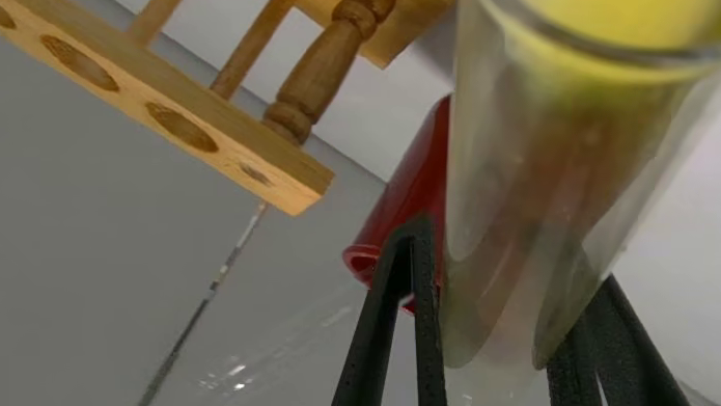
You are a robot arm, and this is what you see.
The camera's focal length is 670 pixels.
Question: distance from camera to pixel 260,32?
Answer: 0.236 m.

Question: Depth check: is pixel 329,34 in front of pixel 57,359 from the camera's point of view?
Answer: Yep.

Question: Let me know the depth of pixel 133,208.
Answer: 0.385 m.

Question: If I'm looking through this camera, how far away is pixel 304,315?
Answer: 0.406 m.

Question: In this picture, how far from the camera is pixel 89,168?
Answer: 0.381 m.

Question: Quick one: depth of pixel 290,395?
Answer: 0.398 m.

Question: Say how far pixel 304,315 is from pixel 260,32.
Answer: 0.211 m.

